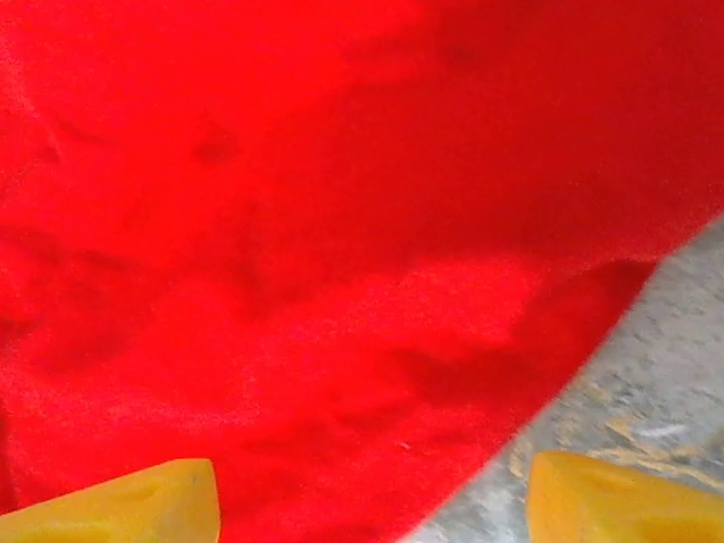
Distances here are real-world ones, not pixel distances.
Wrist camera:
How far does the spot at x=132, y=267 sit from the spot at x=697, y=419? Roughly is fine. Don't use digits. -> Fifteen centimetres
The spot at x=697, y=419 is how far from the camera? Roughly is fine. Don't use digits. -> Thirteen centimetres
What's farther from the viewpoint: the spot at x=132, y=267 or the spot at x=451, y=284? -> The spot at x=132, y=267
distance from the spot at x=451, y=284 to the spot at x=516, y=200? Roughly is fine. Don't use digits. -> Two centimetres
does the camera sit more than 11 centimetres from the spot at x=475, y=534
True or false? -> True
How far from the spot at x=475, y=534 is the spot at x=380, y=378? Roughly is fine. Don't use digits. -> Five centimetres
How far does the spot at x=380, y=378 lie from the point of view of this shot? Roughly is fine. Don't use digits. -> Fifteen centimetres
